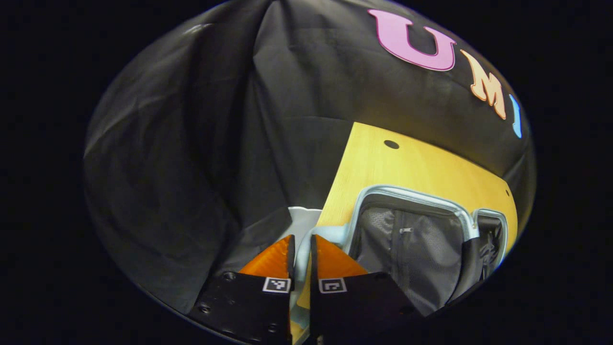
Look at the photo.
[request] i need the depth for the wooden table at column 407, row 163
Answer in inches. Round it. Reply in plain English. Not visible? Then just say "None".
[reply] The camera is 14 inches from the wooden table at column 407, row 163.
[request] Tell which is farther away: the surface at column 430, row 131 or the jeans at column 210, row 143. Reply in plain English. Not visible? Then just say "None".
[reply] None
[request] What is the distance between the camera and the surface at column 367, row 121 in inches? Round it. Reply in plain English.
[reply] The depth is 21 inches.
